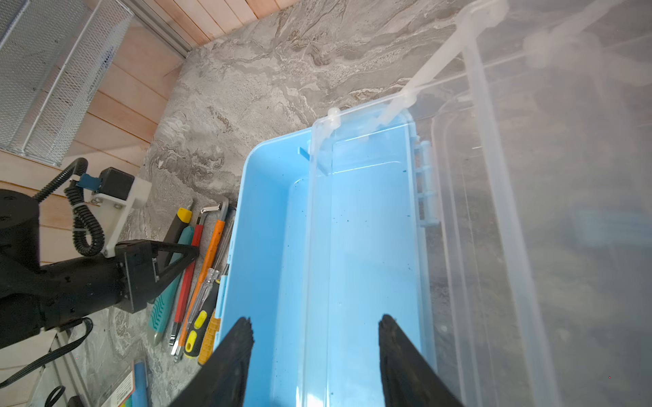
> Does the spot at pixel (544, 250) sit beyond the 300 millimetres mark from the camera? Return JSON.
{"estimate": false}
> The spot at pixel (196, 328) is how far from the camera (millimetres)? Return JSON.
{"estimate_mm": 264}
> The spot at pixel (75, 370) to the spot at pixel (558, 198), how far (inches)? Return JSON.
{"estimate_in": 29.1}
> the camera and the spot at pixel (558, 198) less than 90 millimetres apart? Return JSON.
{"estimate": false}
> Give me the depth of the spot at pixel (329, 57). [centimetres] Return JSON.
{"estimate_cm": 31.5}
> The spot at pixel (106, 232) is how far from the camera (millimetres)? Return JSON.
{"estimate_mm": 251}
